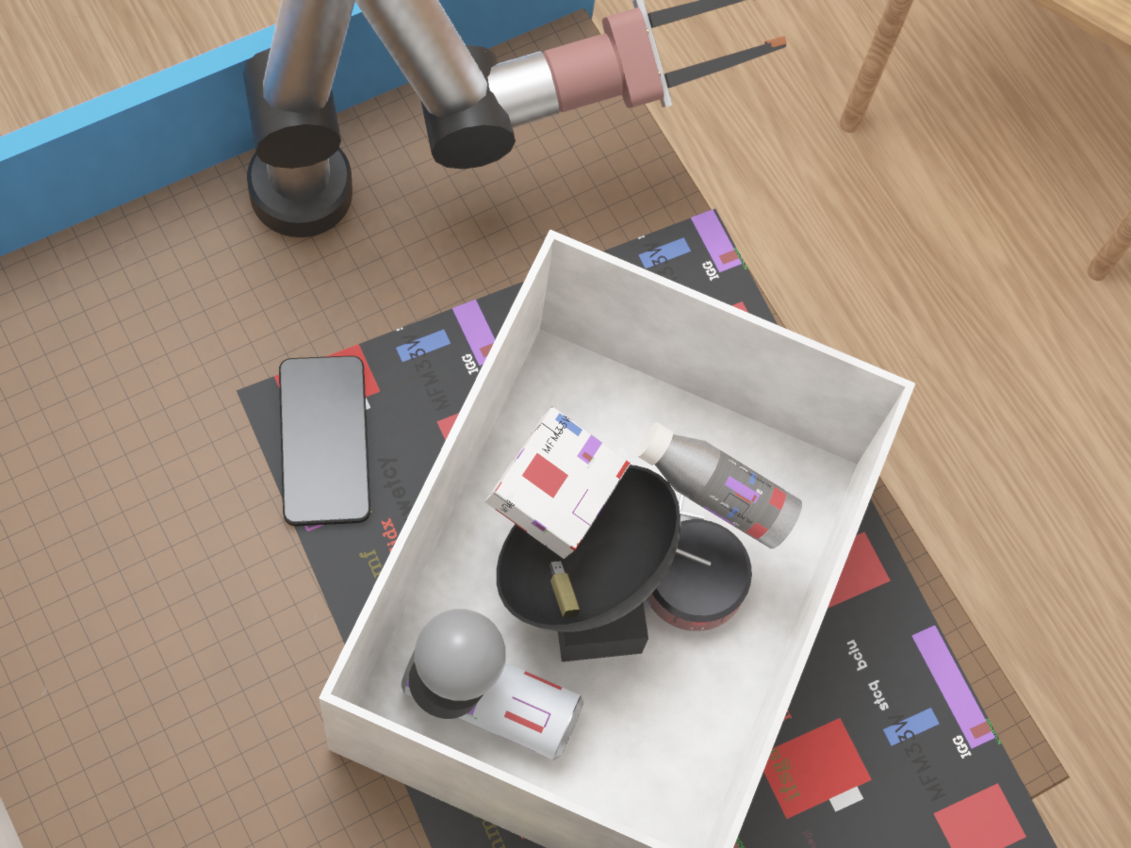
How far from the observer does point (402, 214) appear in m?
1.649

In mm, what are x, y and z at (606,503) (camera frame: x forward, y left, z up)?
(1494, -32, -62)

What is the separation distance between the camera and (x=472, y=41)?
5.553 feet

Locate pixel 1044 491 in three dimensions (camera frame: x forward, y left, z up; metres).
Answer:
(2.392, -0.599, -0.084)

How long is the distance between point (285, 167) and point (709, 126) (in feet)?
3.667

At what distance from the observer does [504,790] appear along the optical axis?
1.331 metres

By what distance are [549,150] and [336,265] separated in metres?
0.218

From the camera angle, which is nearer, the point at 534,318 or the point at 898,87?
the point at 534,318

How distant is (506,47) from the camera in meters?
1.719

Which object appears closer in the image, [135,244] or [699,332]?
[699,332]

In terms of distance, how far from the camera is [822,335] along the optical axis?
2.448 metres

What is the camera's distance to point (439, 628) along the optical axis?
1373 millimetres

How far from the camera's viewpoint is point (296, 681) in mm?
1493

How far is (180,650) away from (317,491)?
16.6 centimetres

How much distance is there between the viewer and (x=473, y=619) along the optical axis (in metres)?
1.379

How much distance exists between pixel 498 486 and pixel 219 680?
27.7 centimetres

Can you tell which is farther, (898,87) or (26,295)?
(898,87)
